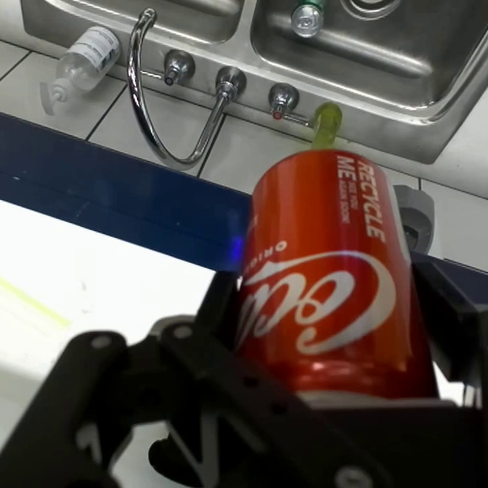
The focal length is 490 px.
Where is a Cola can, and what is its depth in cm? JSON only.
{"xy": [329, 314], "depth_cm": 13.0}
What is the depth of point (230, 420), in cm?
9.1
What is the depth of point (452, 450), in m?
0.084
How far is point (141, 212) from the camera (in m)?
0.315
